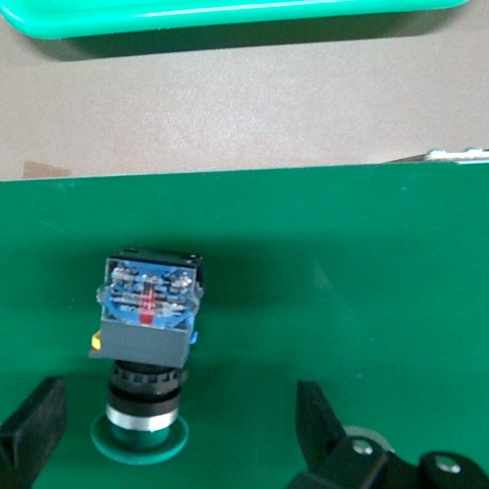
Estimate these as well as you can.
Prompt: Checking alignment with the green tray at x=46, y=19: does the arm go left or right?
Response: left

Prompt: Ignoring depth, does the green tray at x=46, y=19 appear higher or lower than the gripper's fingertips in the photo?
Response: Higher

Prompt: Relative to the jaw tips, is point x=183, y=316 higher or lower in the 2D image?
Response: Higher

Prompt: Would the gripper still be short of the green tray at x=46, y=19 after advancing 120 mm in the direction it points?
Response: Nope

